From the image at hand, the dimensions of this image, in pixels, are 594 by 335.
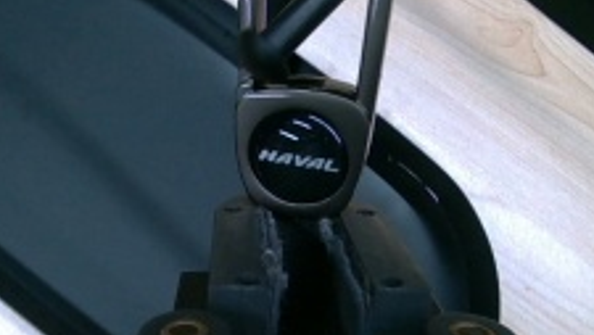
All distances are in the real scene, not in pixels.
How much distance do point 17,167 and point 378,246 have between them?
21.9 cm

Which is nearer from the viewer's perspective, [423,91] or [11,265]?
[11,265]

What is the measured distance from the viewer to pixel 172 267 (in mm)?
254

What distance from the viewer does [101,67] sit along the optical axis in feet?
0.87

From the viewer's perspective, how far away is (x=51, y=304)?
0.24 meters

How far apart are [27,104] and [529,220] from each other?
240mm

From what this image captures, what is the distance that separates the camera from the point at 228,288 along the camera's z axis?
7.7cm

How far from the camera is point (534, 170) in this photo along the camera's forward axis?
0.922 ft

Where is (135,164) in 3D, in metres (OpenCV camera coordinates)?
(-0.074, -0.001, 0.260)

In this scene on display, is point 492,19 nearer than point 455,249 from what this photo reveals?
No

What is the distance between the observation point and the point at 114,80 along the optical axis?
0.868 ft

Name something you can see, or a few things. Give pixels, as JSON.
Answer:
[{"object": "keychain", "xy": [297, 151]}]

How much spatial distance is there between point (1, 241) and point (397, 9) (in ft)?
0.71

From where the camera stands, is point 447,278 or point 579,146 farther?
point 579,146

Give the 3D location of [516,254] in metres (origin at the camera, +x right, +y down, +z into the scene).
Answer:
(0.101, 0.041, 0.273)

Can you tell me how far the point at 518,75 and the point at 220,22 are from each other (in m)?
0.14

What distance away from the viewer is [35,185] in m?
0.26

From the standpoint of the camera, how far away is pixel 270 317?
0.08m
